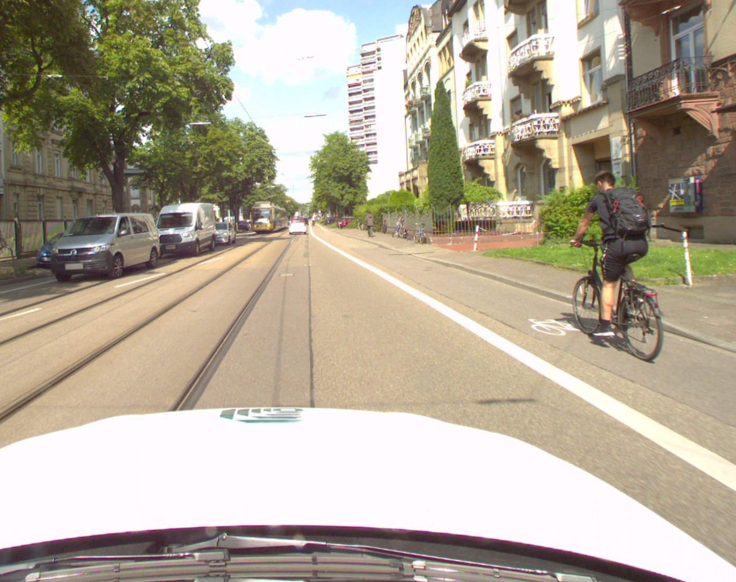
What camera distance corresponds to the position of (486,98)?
102ft

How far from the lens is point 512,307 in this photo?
9034mm

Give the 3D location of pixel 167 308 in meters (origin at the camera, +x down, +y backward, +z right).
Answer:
(0.33, -8.52, -3.53)

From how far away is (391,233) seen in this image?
34.6 meters

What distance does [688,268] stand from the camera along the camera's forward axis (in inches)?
416

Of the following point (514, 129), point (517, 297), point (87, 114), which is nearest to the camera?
point (517, 297)

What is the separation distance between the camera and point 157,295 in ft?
33.0

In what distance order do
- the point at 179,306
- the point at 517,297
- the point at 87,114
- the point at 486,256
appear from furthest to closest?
the point at 87,114
the point at 486,256
the point at 517,297
the point at 179,306

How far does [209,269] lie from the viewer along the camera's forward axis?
50.6 ft

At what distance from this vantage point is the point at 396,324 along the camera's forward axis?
751 centimetres

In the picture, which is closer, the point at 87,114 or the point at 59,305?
the point at 59,305

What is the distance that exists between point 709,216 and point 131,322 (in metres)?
16.4

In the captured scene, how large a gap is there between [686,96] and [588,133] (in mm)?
6177

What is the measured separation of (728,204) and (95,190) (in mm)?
45649

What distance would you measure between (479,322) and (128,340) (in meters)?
4.81

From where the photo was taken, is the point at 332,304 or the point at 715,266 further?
the point at 715,266

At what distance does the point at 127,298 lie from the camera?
9.82 meters

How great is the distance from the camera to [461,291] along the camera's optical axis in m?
10.6

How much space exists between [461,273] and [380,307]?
5477mm

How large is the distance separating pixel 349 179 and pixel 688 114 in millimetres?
57128

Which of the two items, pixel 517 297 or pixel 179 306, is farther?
pixel 517 297

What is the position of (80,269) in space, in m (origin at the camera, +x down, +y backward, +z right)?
(-0.49, -12.93, -7.98)

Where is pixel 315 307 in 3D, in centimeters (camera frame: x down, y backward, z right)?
(26, -882, -96)
